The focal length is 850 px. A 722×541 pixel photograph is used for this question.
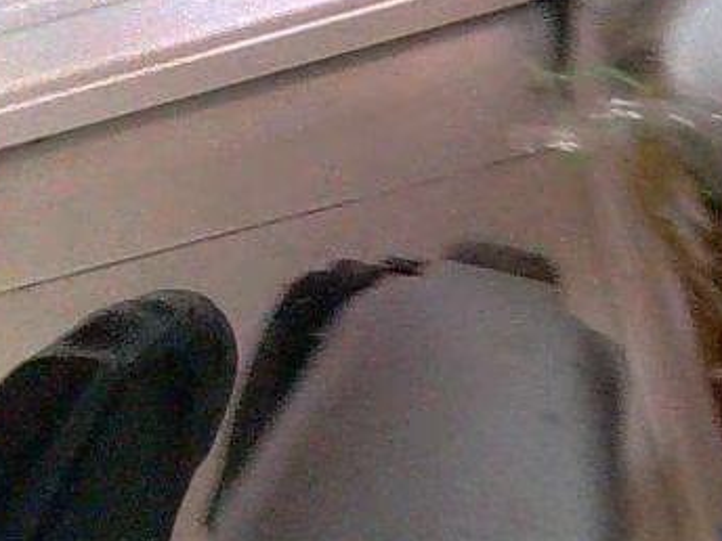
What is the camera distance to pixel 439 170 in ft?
1.688

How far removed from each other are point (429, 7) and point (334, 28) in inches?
2.16

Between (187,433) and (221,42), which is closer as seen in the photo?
(187,433)

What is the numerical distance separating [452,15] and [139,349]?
17.39 inches

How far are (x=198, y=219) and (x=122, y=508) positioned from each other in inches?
18.45

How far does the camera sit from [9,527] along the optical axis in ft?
0.211

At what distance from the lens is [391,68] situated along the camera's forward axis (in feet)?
1.701

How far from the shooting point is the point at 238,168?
53.5cm

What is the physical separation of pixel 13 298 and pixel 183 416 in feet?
1.644

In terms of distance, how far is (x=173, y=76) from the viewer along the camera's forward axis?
1.639 ft

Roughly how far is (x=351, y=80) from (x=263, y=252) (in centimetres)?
11.9

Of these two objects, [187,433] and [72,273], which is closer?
[187,433]

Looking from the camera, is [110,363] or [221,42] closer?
[110,363]

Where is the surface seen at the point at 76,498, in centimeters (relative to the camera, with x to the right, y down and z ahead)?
(-2.2, 1.8, 7.0)

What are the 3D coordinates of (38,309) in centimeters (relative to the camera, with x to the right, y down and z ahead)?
(-19.9, 2.4, 55.2)

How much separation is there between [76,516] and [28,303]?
1.698ft

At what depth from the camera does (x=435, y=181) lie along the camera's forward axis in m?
0.515

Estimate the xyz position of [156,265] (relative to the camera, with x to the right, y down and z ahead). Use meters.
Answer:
(-0.125, -0.004, 0.541)

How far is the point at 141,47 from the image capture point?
0.464m

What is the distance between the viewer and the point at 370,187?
522mm

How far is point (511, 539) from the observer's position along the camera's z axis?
11.2 centimetres
